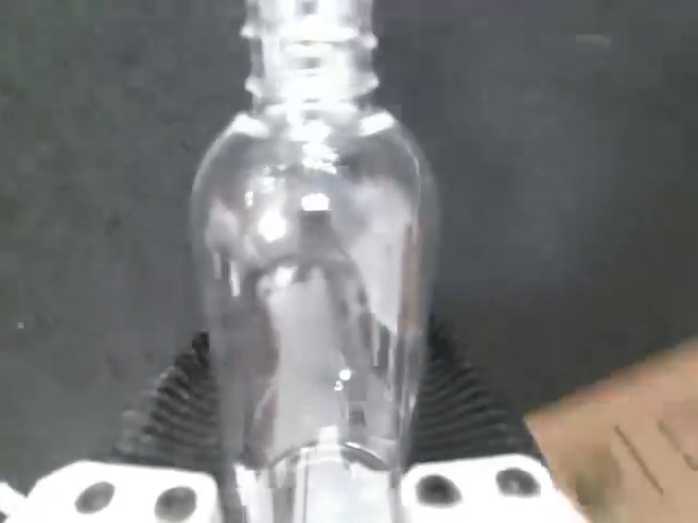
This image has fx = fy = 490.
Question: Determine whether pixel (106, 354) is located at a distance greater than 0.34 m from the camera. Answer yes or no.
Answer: no

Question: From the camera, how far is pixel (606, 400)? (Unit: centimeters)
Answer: 13.9 cm

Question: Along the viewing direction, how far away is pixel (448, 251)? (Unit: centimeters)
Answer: 12.6 cm

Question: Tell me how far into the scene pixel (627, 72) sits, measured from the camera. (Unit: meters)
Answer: 0.107 m

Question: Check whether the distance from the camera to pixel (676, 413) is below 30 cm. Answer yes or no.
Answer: yes

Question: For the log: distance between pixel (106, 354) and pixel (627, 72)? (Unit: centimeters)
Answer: 15.1 cm

